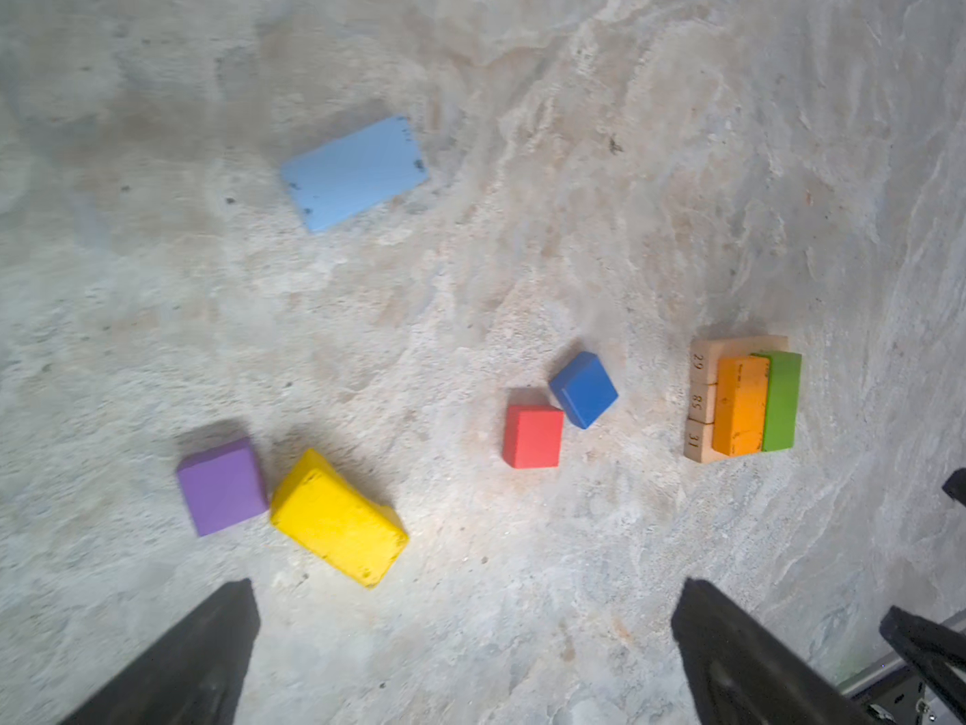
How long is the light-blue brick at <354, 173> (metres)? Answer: around 0.061 metres
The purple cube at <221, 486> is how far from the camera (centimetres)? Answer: 19.6 centimetres from the camera.
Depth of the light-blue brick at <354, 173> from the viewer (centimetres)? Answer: 20.3 centimetres or so.
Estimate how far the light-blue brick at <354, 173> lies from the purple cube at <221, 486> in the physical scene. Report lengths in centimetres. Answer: 13.9 centimetres or so.
